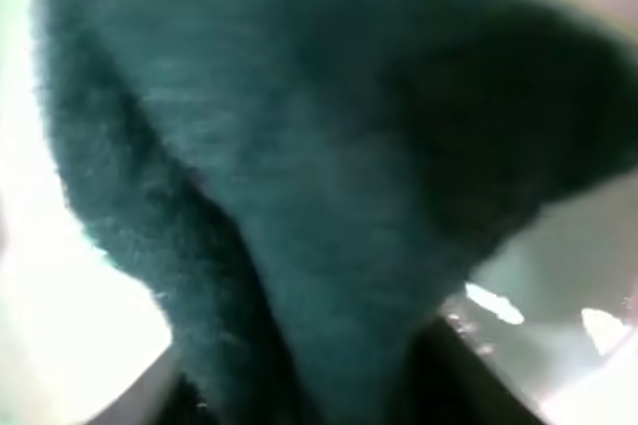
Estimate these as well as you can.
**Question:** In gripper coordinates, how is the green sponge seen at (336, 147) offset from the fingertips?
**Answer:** right 0.1 inches, then up 1.6 inches, then back 0.2 inches

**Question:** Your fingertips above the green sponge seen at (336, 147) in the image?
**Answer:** no

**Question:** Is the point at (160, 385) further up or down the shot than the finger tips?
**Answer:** down

